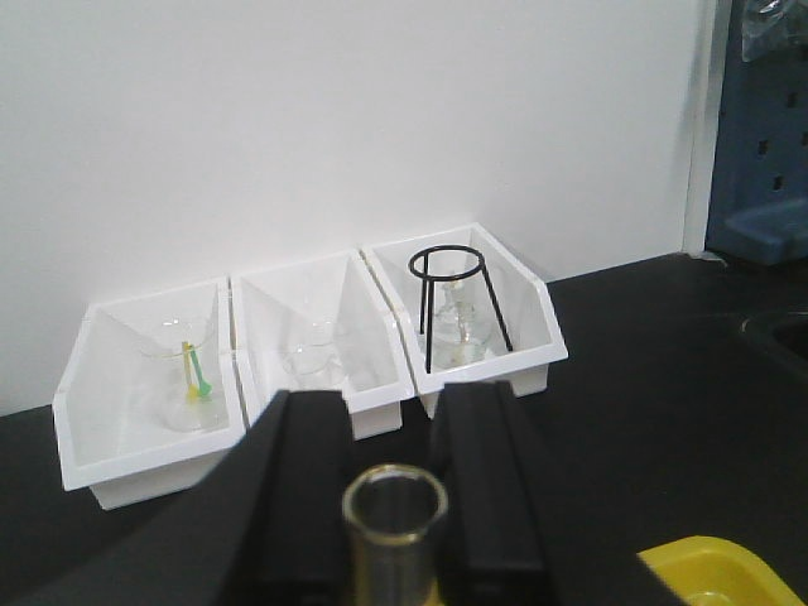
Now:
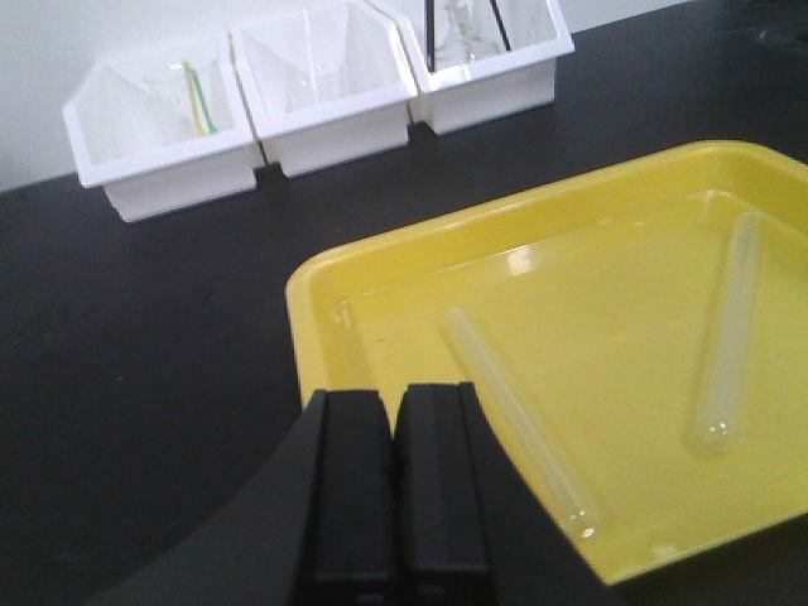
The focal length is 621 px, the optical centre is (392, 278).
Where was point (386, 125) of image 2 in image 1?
[382, 414]
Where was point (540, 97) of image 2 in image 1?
[533, 388]
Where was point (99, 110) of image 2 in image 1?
[89, 380]
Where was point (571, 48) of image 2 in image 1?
[564, 354]
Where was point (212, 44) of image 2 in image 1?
[211, 292]
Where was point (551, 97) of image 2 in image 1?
[543, 388]
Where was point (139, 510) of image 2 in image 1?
out of view
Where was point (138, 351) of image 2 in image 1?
out of view
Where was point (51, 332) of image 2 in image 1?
out of view
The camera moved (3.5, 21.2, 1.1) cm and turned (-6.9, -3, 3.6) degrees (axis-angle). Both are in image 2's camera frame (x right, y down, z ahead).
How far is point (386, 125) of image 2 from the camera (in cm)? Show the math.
Same point in image 1: (382, 414)
Lens distortion: small
Corrected for the turn = (382, 414) rotated by (6.9, 3, -3.6) degrees = (421, 337)
Shift in y = 337 - 125 = 212 px
Pixels from centre = 337 - 278 = 59 px
Depth = (focal length * move down - pixels from centre * move ahead) / shift = (621 * 21.2 - 59 * 1.1) / 212 = (13165.2 - 64.9) / 212 = 13100.3 / 212 = 61.8 cm
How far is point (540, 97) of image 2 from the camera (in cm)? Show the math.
Same point in image 1: (533, 388)
Lens distortion: small
Corrected for the turn = (533, 388) rotated by (6.9, 3, -3.6) degrees = (570, 303)
Shift in y = 303 - 97 = 206 px
Pixels from centre = 303 - 278 = 25 px
Depth = (focal length * move down - pixels from centre * move ahead) / shift = (621 * 21.2 - 25 * 1.1) / 206 = (13165.2 - 27.5) / 206 = 13137.7 / 206 = 63.8 cm
